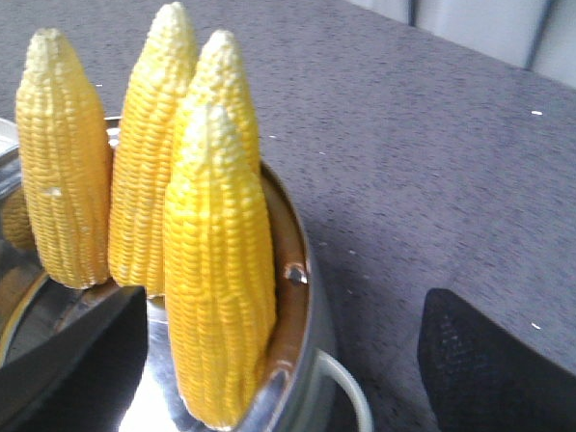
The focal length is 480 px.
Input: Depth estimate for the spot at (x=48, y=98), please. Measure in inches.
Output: Estimated at 9.0 in.
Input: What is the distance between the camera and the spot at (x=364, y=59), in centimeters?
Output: Its depth is about 53.0 cm.
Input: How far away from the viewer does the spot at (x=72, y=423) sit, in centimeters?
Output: It's 8.0 cm away.
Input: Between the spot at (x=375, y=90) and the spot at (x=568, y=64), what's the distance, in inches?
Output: About 7.1 in.
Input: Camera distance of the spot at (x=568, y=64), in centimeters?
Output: Its depth is about 45.2 cm.
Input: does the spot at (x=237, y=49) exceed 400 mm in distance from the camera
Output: no
